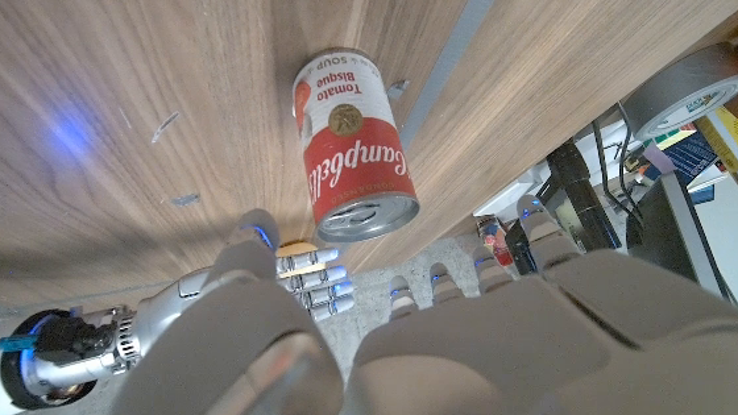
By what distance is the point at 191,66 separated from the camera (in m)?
0.185

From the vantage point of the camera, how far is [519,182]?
1.713 feet

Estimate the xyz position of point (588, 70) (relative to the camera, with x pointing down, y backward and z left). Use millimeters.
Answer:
(-120, -273, -210)

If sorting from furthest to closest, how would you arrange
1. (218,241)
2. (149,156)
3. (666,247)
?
(666,247), (218,241), (149,156)

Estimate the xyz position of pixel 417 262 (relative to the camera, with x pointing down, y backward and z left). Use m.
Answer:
(0.167, -0.933, -0.158)

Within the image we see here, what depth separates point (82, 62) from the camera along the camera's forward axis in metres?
0.170

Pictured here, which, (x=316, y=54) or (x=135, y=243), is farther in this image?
(x=135, y=243)

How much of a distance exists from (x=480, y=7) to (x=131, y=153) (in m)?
0.267

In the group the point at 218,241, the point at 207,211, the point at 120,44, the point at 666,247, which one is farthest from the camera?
the point at 666,247

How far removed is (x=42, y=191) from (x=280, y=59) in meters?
0.222

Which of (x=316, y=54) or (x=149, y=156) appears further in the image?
(x=149, y=156)

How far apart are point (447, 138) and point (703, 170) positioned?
670mm

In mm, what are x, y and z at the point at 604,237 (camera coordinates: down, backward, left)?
(42, -415, -354)

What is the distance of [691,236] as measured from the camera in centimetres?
42.6

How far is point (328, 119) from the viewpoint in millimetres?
179

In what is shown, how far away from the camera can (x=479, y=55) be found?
0.227 meters

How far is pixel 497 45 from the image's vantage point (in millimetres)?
222

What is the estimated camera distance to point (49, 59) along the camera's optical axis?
166mm

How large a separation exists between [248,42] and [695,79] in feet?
1.848

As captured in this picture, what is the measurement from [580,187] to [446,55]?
355 mm

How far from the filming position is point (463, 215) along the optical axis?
0.590m

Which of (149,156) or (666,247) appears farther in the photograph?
(666,247)

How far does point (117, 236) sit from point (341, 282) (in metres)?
0.249
